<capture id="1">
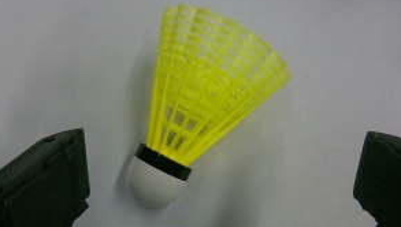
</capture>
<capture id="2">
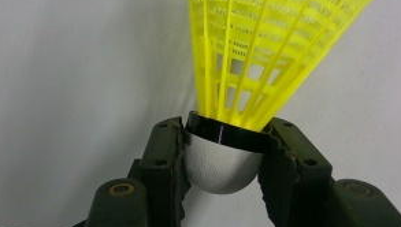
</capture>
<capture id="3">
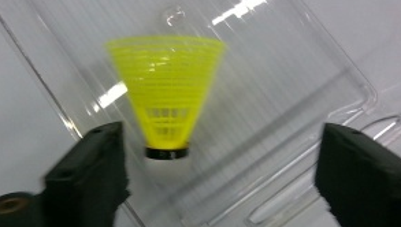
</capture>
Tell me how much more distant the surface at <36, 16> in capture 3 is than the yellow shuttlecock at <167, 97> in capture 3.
The gap is 4.7 centimetres.

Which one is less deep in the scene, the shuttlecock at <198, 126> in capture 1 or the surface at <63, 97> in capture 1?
Pretty sure it's the shuttlecock at <198, 126> in capture 1.

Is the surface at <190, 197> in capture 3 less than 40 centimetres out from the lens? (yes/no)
Yes

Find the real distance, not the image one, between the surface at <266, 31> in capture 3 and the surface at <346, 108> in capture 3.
They're about 7.4 centimetres apart.

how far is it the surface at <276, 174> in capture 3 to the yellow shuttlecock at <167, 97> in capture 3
Somewhere around 8.7 centimetres.

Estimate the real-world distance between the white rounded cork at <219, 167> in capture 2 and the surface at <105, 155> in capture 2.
roughly 6.3 centimetres

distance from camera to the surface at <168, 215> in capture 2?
It's roughly 7.4 centimetres from the lens.

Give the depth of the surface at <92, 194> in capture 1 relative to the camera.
Depth: 13.9 centimetres.

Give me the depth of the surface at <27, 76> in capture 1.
16.0 centimetres or so.

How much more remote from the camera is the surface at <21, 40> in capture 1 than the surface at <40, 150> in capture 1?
Looks like 9.2 centimetres.

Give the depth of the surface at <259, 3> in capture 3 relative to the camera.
20.7 centimetres from the camera.

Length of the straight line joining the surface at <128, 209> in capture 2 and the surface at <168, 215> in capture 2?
Around 1.6 centimetres, point to point.

